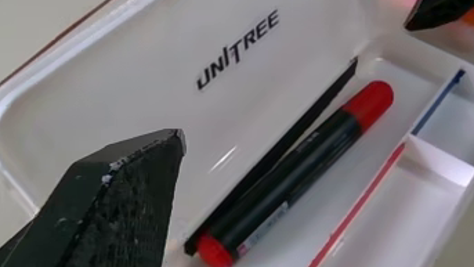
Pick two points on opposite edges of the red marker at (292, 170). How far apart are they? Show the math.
Physical span ≈ 1.8 cm
Edge pixels: (282, 159), (310, 188)
Span in pixels = √((310 − 282)² + (188 − 159)²) = 40 px
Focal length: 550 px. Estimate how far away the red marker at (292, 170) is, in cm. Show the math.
Depth = focal length × physical span / span in pixels = 550 × 1.8 / 40 = 24.8 cm
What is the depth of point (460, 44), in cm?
32.4
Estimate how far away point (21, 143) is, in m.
0.162
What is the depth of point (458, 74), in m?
0.292
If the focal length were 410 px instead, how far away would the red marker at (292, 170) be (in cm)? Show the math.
Depth = focal length × physical span / span in pixels = 410 × 1.8 / 40 = 18.4 cm
